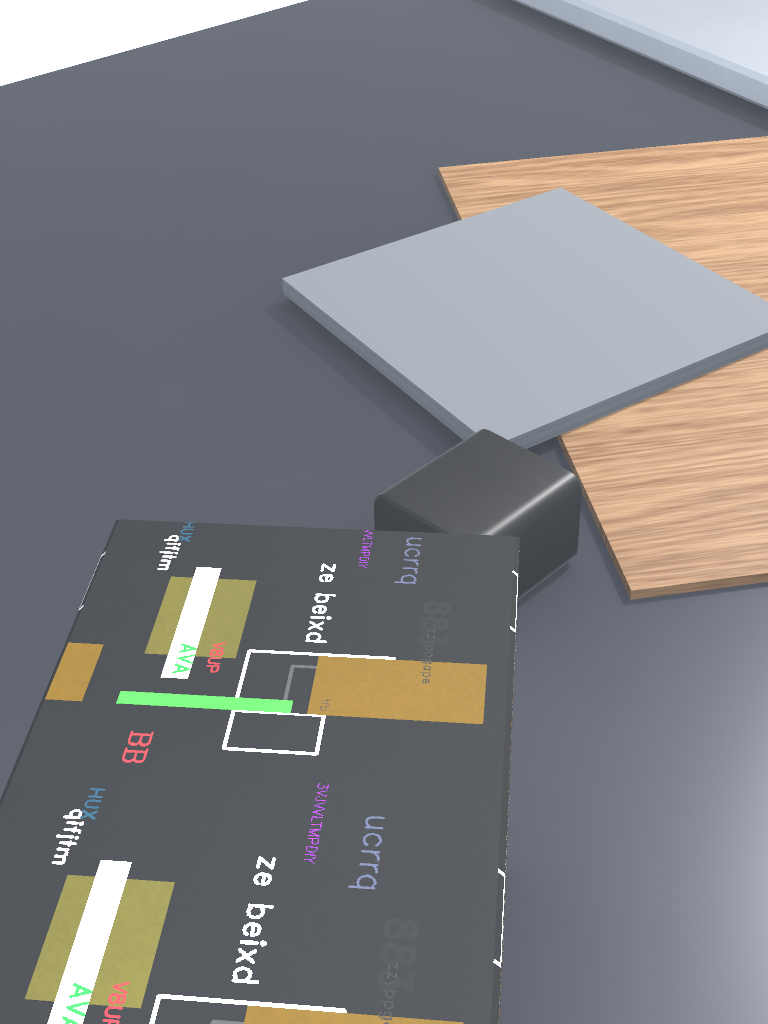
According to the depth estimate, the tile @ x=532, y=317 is 390 mm from the camera.
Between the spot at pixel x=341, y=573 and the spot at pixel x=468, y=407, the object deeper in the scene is the spot at pixel x=468, y=407.
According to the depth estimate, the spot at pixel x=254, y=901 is 153 mm from the camera.
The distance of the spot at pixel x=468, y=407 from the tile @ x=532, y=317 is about 50 mm.
